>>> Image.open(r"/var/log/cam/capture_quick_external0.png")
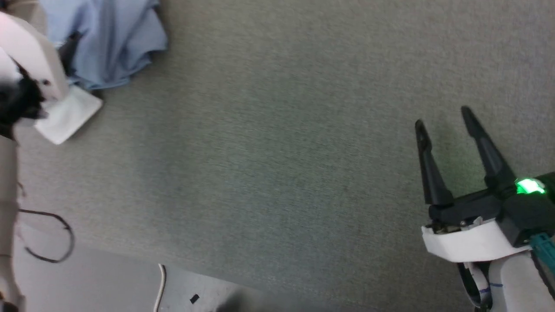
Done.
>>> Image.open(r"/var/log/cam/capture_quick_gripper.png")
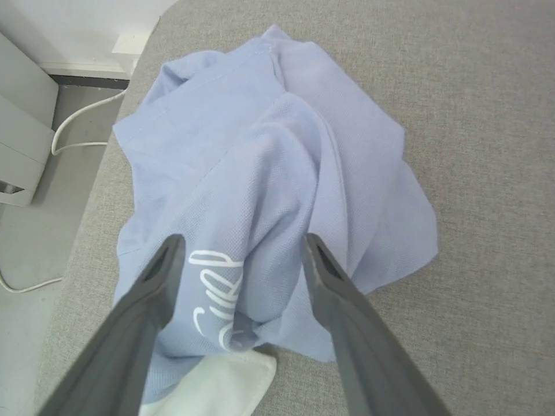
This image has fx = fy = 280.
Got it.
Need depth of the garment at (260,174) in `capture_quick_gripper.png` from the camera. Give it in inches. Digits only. 5.6
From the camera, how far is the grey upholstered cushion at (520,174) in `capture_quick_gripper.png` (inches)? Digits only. 8.2
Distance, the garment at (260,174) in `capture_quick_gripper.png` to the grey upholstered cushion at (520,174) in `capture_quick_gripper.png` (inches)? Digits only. 7.5
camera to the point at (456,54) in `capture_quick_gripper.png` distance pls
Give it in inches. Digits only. 9.9
